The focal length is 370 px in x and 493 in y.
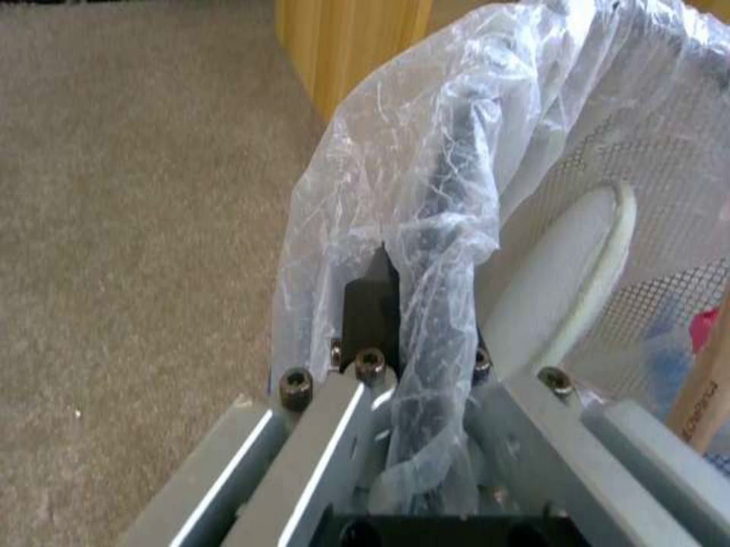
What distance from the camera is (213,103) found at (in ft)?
1.95

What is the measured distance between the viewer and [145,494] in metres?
0.31

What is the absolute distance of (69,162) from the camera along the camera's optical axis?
47.3cm

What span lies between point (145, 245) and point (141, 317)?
0.256 feet

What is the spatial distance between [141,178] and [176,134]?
0.08 meters

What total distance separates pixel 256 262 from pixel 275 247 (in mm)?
30

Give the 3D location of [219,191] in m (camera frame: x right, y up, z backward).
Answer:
(-0.196, 0.087, -0.503)

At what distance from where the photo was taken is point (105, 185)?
1.528 ft

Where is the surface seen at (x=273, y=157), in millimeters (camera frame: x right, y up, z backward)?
(-136, 134, -560)

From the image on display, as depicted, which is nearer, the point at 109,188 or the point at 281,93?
the point at 109,188

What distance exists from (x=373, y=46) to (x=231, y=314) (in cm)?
31.1

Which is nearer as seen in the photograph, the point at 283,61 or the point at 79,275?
the point at 79,275

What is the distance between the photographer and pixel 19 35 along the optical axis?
574mm

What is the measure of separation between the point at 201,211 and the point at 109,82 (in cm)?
25.9

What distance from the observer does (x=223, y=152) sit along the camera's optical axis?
1.779 ft

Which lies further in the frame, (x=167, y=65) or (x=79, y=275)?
(x=167, y=65)

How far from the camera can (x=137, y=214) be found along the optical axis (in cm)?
45.5

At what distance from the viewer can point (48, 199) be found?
0.44 metres

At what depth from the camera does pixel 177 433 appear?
0.34 m

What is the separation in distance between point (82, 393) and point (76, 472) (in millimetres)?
57

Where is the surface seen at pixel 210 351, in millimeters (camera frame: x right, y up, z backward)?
(-162, -60, -390)
